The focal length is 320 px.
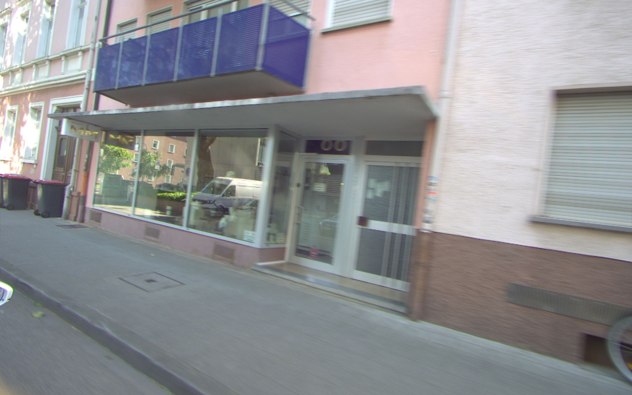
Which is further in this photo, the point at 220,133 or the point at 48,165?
the point at 48,165

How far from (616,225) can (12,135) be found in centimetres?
1898

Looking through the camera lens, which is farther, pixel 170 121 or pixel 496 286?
pixel 170 121

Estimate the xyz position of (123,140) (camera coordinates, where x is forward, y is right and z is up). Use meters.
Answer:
(9.28, -5.53, 1.81)

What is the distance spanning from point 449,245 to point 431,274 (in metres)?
0.43

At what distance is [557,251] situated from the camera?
141 inches

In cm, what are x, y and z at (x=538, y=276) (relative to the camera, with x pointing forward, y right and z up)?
(365, 248, -75)

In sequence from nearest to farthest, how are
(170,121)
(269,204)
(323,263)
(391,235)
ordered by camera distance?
(391,235)
(269,204)
(170,121)
(323,263)

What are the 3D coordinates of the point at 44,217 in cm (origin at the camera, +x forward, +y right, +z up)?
(949, -796, -32)

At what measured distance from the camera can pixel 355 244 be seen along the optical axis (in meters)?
5.72

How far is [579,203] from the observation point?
143 inches

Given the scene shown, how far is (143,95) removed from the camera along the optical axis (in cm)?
712

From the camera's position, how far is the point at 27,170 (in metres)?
11.7

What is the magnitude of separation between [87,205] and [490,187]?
1007 centimetres

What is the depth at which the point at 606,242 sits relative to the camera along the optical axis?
3.39 meters

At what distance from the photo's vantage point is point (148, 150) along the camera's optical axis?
8090mm

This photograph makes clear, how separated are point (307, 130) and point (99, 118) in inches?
204

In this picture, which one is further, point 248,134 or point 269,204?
point 248,134

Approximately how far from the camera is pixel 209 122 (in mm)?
6367

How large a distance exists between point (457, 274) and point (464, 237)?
46 cm

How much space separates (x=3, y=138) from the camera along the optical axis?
1325cm

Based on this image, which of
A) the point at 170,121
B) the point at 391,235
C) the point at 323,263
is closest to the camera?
the point at 391,235

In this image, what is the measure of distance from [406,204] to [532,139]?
77.2 inches
